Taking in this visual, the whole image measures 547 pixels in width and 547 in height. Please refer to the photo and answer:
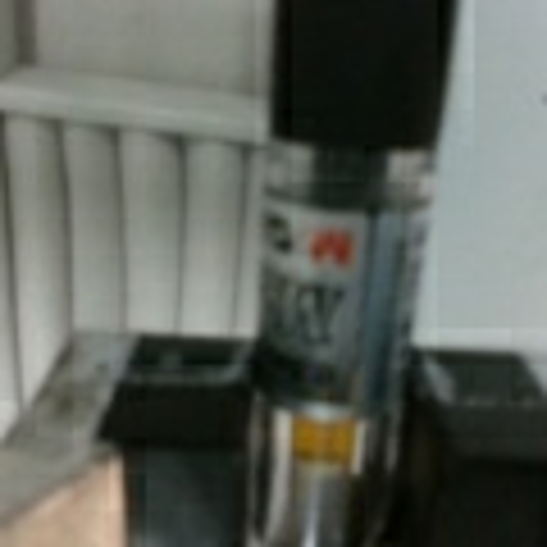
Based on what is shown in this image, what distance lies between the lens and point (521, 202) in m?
0.167

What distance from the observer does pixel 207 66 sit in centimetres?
12.6

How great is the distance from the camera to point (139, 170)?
0.390 feet

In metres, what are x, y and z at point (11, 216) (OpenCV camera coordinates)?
(-0.050, -0.014, 0.122)

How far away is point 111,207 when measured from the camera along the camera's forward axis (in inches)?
4.82

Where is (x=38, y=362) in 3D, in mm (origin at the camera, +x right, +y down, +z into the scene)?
(-50, 13, 135)

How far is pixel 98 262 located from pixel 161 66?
0.037 metres

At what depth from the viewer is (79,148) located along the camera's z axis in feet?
0.385

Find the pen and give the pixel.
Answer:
(335, 298)

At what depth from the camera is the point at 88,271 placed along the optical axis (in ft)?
0.419

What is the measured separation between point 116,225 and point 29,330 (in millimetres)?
28

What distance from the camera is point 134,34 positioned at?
0.408 ft

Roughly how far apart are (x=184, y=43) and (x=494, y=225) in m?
0.086

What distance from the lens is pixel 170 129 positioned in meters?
0.118

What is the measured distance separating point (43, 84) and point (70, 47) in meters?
0.013
